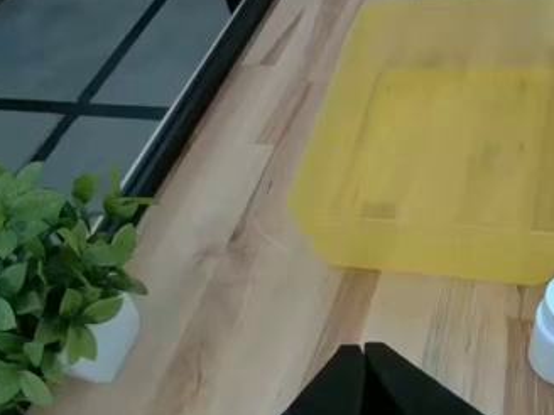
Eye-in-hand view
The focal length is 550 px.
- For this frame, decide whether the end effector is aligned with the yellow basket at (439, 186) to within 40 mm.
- No
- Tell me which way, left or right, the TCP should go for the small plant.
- Left
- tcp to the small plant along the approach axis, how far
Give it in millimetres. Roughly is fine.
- About 201 mm
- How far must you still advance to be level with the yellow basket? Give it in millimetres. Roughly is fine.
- About 335 mm
